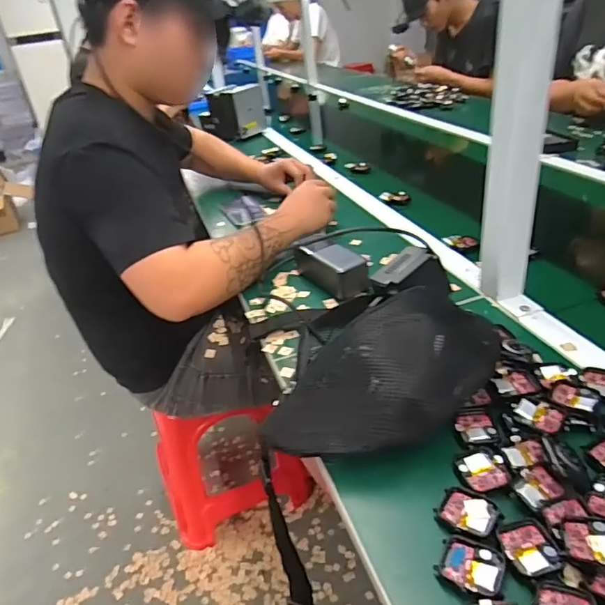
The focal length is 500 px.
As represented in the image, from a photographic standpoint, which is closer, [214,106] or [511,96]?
[511,96]

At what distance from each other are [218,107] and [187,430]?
3.310 ft

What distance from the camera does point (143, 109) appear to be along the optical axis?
850mm

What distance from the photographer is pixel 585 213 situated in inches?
65.34

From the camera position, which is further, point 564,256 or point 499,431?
point 564,256

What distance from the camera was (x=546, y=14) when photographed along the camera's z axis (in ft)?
1.613

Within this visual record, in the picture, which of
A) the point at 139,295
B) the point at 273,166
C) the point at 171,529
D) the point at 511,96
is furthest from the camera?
the point at 171,529

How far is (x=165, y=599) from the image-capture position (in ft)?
3.656

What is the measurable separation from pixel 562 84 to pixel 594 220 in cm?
46.9

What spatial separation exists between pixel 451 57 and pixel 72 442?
2084 mm

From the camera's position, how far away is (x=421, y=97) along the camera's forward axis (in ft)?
5.879

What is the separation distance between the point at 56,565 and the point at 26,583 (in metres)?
0.068

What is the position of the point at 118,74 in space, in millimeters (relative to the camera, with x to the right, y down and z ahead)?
(-291, -362, 793)

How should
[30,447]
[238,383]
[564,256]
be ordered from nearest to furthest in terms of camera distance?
[238,383], [30,447], [564,256]

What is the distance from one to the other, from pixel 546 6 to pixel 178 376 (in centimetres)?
77.5

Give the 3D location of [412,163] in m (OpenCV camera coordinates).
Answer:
(0.518, -0.652, 2.347)

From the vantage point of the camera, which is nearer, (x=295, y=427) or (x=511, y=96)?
(x=295, y=427)

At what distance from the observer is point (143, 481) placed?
1.412 metres

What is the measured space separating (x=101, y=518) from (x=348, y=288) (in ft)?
3.418

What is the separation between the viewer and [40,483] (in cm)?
144.9

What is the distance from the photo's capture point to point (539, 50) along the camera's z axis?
1.656 ft

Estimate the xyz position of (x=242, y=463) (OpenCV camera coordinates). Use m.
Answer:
(-0.172, 0.458, 1.426)

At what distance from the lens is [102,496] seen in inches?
54.72
